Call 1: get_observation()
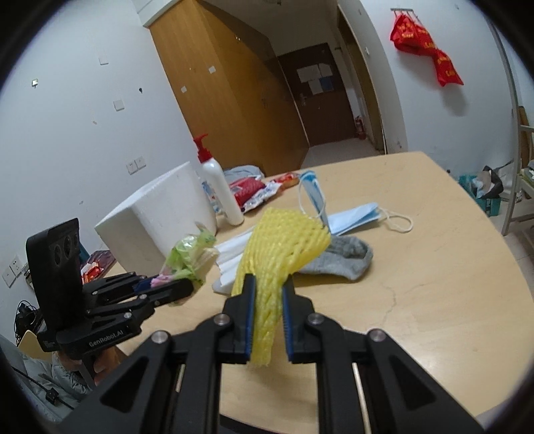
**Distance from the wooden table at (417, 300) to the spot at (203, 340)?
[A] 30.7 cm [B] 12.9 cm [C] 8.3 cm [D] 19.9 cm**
D

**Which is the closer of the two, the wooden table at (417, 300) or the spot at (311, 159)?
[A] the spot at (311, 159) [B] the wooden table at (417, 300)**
B

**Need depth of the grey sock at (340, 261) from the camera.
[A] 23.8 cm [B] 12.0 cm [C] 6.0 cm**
A

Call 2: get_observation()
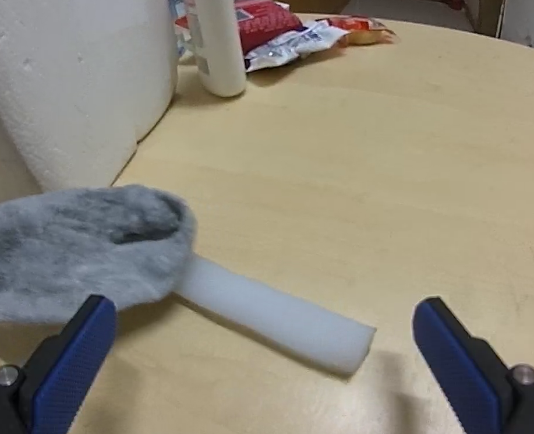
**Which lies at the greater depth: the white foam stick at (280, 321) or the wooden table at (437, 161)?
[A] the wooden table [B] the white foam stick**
A

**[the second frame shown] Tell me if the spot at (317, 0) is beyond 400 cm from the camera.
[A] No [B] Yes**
A

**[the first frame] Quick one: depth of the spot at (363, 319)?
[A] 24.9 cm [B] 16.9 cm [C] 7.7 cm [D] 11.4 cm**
B

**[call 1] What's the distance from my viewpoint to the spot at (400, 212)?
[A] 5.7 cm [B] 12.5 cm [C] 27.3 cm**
C

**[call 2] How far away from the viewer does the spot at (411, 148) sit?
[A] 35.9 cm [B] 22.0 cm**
B

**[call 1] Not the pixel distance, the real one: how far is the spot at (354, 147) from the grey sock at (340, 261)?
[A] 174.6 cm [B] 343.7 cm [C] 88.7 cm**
B

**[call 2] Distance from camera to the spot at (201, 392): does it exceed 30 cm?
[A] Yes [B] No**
B

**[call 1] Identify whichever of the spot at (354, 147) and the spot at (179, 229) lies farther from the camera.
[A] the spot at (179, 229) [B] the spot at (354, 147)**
B

